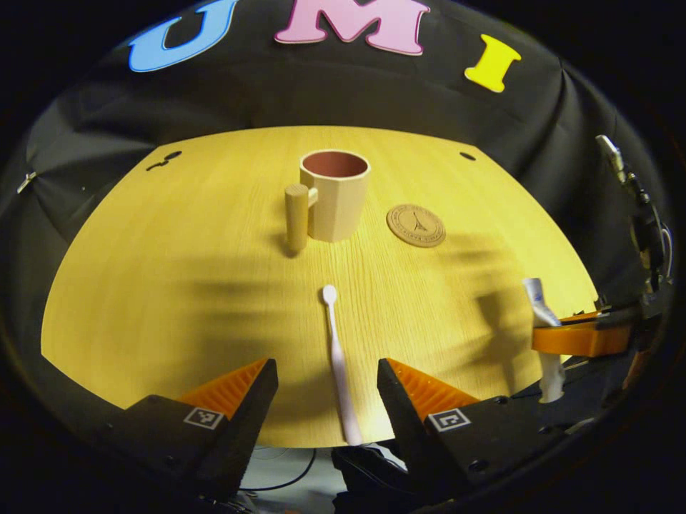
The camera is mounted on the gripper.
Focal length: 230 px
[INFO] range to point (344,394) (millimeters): 167
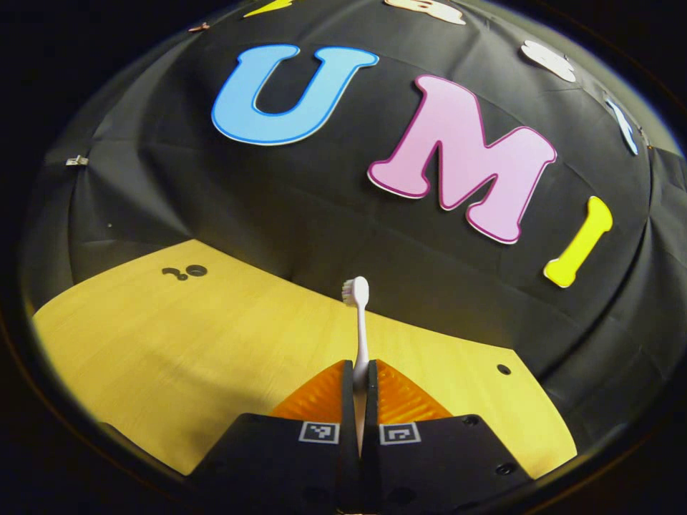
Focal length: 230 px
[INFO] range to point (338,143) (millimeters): 382
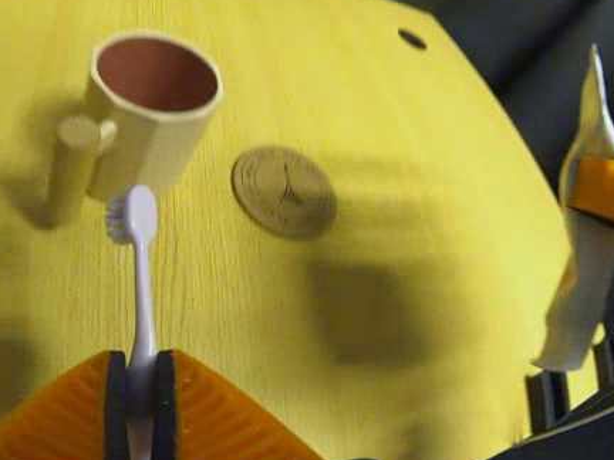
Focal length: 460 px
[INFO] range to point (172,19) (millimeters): 422
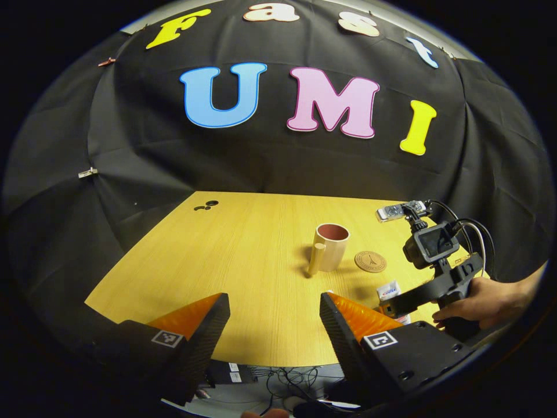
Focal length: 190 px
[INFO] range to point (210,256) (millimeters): 434
